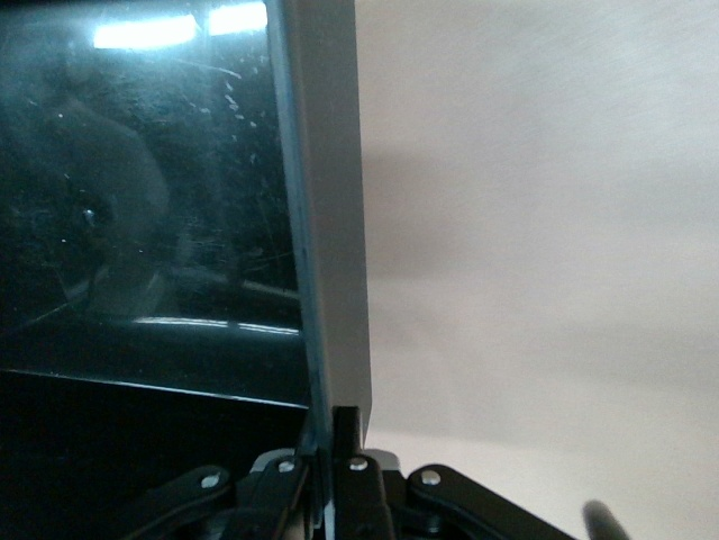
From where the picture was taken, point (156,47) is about 19 centimeters away.
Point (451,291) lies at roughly 26 centimeters from the camera.
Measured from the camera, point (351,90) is 14 centimeters away.
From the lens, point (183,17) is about 18 centimeters away.
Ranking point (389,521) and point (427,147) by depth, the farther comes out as point (427,147).
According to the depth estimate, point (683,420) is 25 centimeters from the camera.
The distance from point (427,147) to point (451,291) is 8 centimeters.
